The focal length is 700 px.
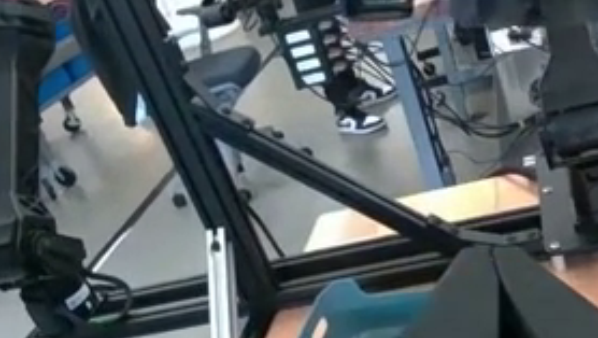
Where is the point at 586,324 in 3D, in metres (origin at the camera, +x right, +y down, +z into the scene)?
(0.032, 0.017, 0.072)

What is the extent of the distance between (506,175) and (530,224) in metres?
0.141

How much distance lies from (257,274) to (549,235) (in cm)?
29.6

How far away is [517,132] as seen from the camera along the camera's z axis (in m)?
2.406

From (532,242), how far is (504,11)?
0.377m

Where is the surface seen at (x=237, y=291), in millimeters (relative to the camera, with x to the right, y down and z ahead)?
(-57, 123, 725)

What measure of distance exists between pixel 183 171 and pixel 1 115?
0.756ft

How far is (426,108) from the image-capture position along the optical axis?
1.981 m

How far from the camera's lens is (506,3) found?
0.974ft

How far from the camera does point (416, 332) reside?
7.4 cm

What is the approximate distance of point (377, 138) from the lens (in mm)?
3026

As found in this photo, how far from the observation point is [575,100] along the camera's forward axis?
572mm

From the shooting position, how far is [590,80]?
0.566m

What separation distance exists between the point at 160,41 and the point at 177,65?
0.082 feet

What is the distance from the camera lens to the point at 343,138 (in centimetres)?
317.3

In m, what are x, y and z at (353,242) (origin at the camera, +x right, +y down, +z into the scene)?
(0.064, 0.080, 0.771)

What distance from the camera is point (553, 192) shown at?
66.9 cm
